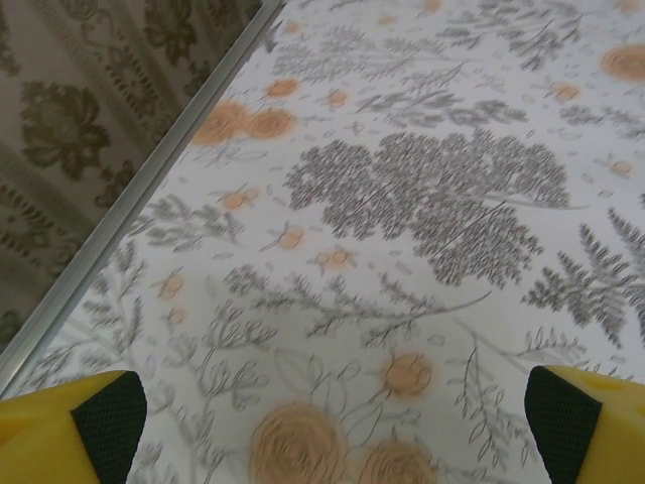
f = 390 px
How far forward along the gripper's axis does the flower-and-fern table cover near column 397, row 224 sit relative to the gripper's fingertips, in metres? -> about 0.126 metres
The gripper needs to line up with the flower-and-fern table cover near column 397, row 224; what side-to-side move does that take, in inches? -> right: 1.4 inches
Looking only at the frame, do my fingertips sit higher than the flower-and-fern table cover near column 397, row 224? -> no
